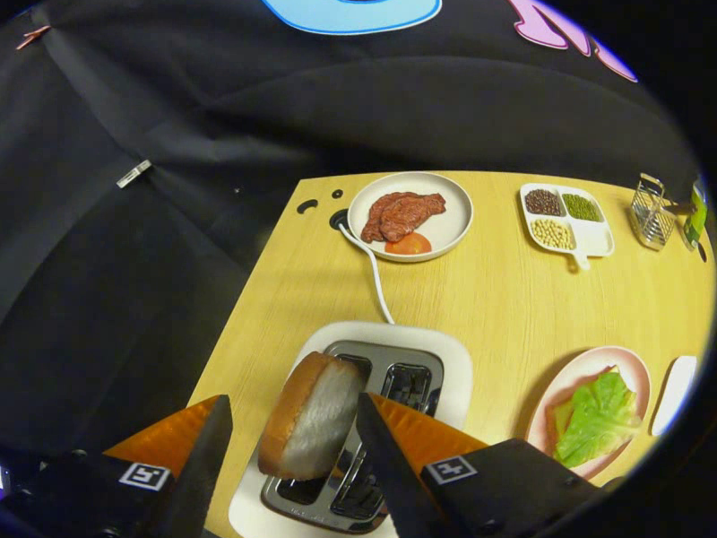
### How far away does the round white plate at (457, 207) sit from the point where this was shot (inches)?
18.1 in.

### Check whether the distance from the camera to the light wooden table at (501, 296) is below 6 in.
No.

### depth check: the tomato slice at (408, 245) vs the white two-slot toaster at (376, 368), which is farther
It's the tomato slice.

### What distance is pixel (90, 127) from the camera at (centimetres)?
Approximately 40.6 cm.

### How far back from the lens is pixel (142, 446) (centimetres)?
Approximately 6.5 cm.

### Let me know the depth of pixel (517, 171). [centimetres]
About 52.1 cm.

